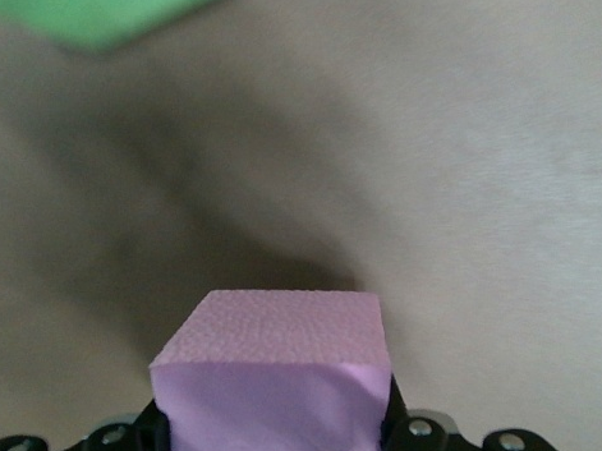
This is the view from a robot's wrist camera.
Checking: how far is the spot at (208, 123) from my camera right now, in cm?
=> 18.7 cm.
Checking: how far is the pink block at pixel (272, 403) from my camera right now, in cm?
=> 11.4 cm.
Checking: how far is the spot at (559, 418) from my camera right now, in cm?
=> 18.3 cm.
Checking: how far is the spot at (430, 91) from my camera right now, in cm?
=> 17.2 cm.
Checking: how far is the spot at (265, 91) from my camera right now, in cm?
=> 18.2 cm.
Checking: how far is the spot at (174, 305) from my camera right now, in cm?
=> 20.1 cm.
